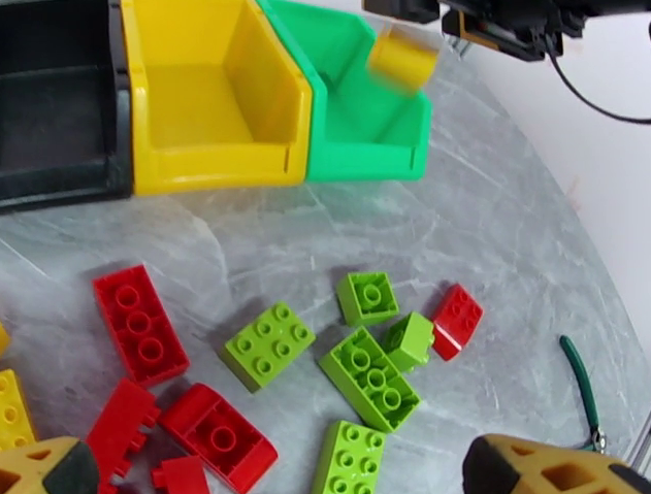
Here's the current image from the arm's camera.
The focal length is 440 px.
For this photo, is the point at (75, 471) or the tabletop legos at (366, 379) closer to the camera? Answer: point at (75, 471)
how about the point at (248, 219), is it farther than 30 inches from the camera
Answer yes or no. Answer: no
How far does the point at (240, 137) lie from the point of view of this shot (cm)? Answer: 34.0
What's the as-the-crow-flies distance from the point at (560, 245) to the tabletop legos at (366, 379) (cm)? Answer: 36.9
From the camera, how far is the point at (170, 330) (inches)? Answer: 8.5
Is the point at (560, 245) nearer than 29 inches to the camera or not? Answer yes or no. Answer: yes
